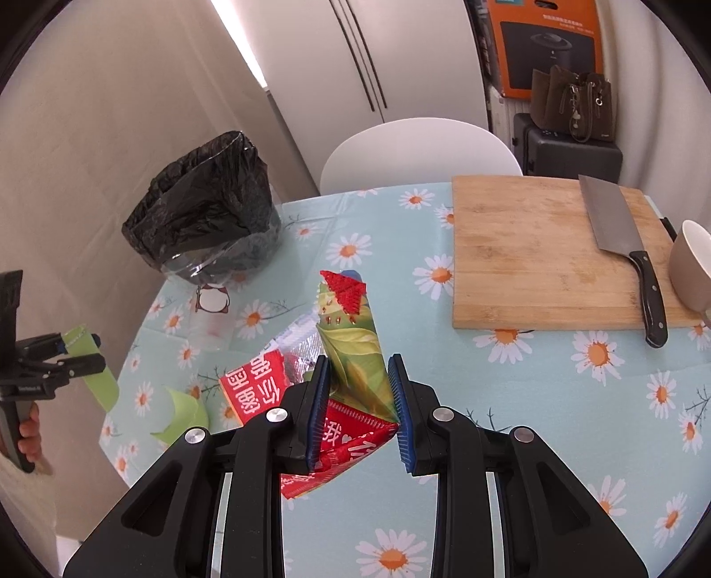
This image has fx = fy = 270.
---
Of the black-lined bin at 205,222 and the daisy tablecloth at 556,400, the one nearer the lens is the daisy tablecloth.
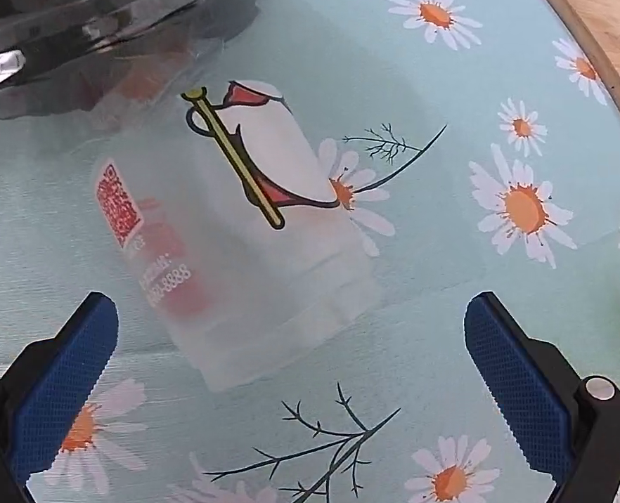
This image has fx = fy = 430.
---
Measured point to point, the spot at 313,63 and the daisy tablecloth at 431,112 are 2.6 in apart.
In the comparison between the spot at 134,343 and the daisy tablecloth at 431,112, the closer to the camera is the spot at 134,343.
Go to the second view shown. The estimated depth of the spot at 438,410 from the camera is 6.3 in.
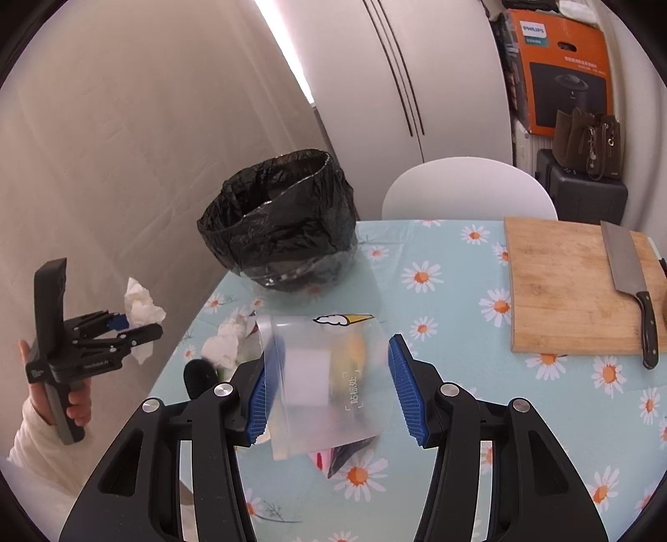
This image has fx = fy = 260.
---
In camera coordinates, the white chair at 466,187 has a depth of 18.1 in.
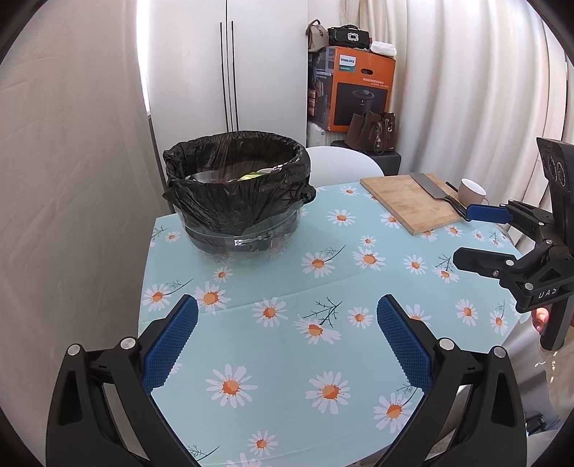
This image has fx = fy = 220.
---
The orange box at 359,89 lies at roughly 41.3 in from the camera.
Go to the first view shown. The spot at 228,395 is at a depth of 5.6 in.
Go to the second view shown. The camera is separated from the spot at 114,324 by 4.3 in.
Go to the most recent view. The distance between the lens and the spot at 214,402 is 8.8 in.
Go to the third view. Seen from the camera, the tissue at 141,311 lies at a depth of 8.4 in.
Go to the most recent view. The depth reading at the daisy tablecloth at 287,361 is 10.9 in.
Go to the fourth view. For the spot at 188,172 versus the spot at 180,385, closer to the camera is the spot at 180,385.
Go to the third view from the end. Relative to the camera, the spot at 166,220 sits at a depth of 3.9 in.
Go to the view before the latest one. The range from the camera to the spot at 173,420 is 2.4 in.
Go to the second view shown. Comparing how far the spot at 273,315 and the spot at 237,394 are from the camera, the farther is the spot at 237,394.
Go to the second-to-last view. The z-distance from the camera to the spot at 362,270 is 17.2 in.
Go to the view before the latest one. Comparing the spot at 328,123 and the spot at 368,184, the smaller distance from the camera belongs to the spot at 328,123.
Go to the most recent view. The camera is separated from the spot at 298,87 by 47.5 in.
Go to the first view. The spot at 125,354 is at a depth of 22.1 in.
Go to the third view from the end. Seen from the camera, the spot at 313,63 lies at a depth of 7.9 in.
